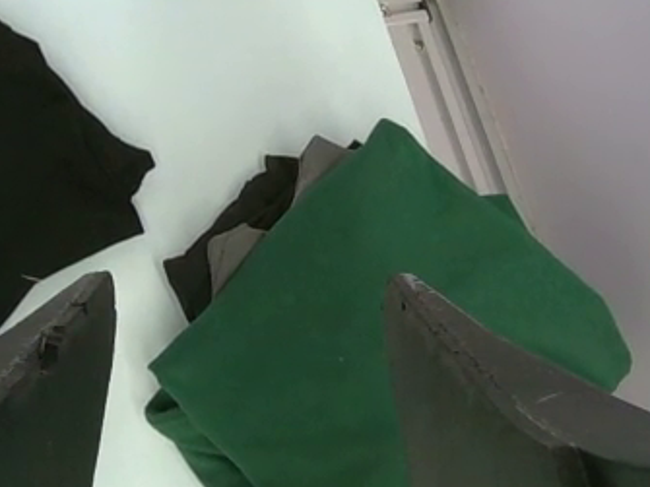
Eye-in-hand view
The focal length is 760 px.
Range to the dark grey cloth seen at (235, 255), in centimeters? 44.4
Which is closer to the camera if you compare the green shirt seen at (326, 313) and the spot at (136, 216)? green shirt seen at (326, 313)
Work out how far the spot at (408, 383) is from the camera's viewpoint. In centimeters, please. 12.9
In three-dimensional space, how far apart are the spot at (344, 202) and the spot at (425, 202), in centimeters? 4.8
Give me the depth of the spot at (76, 377). In centimeters, please. 11.6
Is the separation between the spot at (524, 313) and the camera under 100 cm? yes
Estimate how far from the lens the spot at (328, 33) is. In centimeters, please. 56.3
